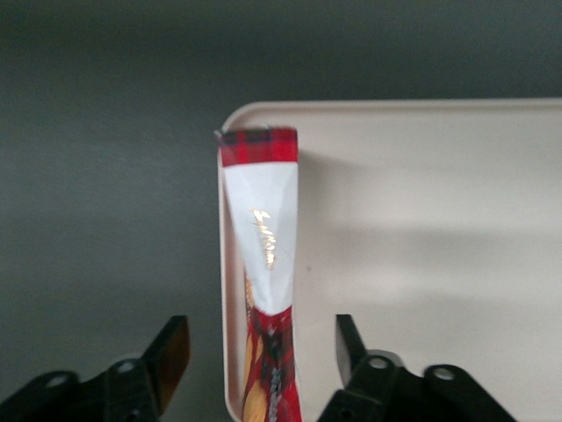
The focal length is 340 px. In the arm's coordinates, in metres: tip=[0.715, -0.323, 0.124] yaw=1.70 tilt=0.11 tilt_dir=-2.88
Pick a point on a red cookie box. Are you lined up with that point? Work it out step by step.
Red cookie box: at (263, 265)
Where the gripper would land: (259, 319)
Error right in the image ≈ 0.004 m
Error up in the image ≈ 0.028 m
Image right, in the arm's axes = (cos(yaw), sin(yaw)) = (cos(1.70), sin(1.70)) = (-0.129, 0.992)
Image up, in the arm's axes = (-sin(yaw), cos(yaw)) = (-0.992, -0.129)
Move = error right * image right + error up * image up = 0.004 * (-0.129, 0.992) + 0.028 * (-0.992, -0.129) = (-0.028, 0.000) m
Target = tip + move = (0.715, -0.323) + (-0.028, 0.000) = (0.687, -0.323) m
Distance to move = sqrt((-0.028)^2 + 0.000^2) = 0.028 m
Lined up (within 0.02 m)? 0.028 >= 0.02, so no
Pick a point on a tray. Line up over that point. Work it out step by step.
Tray: at (421, 193)
Where the gripper would land: (259, 319)
Error right in the image ≈ 0.122 m
Error up in the image ≈ 0.062 m
Image right, in the arm's axes = (cos(yaw), sin(yaw)) = (cos(1.70), sin(1.70)) = (-0.129, 0.992)
Image up, in the arm's axes = (-sin(yaw), cos(yaw)) = (-0.992, -0.129)
Move = error right * image right + error up * image up = 0.122 * (-0.129, 0.992) + 0.062 * (-0.992, -0.129) = (-0.077, 0.113) m
Target = tip + move = (0.715, -0.323) + (-0.077, 0.113) = (0.638, -0.210) m
Distance to move = sqrt((-0.077)^2 + 0.113^2) = 0.137 m
Already lined up (within 0.02 m)? 0.137 >= 0.02, so no
